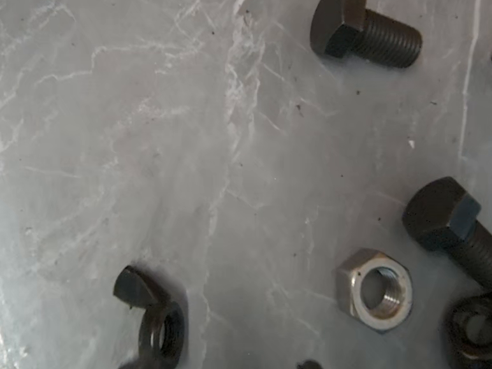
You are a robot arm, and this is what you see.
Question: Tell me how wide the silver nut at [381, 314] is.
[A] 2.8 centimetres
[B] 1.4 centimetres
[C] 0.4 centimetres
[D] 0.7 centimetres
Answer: A

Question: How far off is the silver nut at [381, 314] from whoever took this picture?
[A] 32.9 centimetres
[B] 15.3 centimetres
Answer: B

